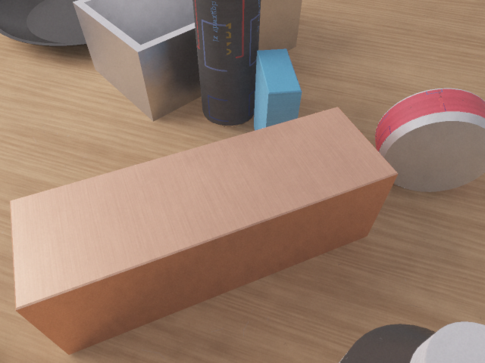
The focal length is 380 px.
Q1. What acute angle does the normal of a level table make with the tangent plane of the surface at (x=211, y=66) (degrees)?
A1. 0

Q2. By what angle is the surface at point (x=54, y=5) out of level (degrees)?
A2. 0

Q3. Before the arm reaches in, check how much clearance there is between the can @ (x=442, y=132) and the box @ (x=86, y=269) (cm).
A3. 2.9

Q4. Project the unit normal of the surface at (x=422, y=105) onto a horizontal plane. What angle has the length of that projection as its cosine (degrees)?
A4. 60

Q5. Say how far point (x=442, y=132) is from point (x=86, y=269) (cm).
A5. 24.4

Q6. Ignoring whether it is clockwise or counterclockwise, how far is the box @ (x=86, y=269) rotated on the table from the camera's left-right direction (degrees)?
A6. 23

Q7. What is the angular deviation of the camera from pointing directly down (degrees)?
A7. 40

